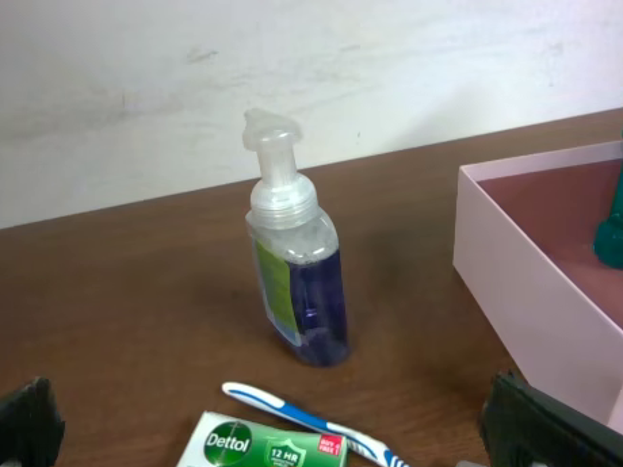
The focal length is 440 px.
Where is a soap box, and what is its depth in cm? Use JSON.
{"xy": [241, 454], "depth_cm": 23.5}
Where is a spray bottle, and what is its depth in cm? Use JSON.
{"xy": [295, 244], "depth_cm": 26.3}
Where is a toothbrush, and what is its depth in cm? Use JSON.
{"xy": [244, 393], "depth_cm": 29.6}
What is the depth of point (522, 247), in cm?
25.9
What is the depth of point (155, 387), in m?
0.329
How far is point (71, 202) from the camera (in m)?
0.627
